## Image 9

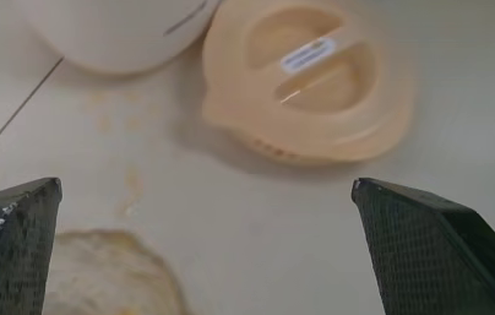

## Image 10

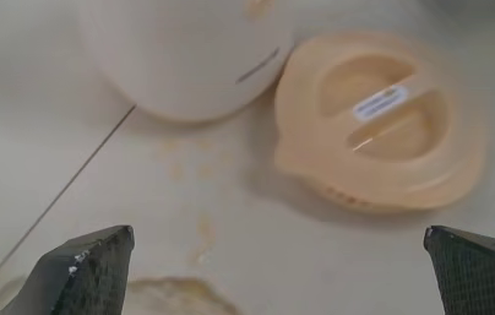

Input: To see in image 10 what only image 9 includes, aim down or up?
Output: Down
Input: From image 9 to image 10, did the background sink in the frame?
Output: Yes
